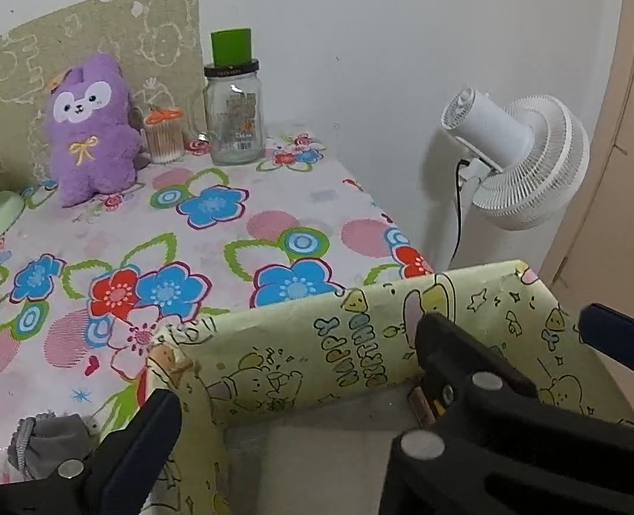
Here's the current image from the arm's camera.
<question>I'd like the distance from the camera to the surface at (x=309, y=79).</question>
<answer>Around 0.578 m.</answer>
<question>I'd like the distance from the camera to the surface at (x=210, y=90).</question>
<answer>Around 0.423 m.</answer>
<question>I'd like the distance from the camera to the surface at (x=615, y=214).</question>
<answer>Around 0.803 m.</answer>
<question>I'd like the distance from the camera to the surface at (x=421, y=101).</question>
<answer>Around 0.667 m.</answer>
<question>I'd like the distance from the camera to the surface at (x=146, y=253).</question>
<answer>Around 0.336 m.</answer>
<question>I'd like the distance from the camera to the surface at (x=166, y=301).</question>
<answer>Around 0.287 m.</answer>
